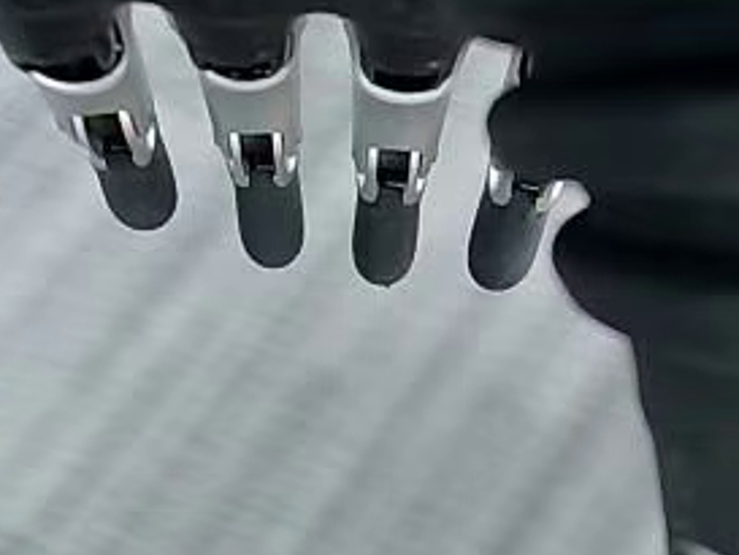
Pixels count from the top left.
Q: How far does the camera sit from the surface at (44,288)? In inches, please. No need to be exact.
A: 24 inches.
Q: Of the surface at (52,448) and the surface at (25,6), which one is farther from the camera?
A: The surface at (52,448).
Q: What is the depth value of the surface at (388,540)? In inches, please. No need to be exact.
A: 25 inches.
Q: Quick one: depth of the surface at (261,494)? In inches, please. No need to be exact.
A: 24 inches.
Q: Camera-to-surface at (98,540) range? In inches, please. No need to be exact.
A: 22 inches.
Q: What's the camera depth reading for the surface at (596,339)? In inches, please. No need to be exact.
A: 29 inches.
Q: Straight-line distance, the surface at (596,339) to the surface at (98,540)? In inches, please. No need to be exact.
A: 17 inches.
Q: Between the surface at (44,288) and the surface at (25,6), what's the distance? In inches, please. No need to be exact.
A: 21 inches.
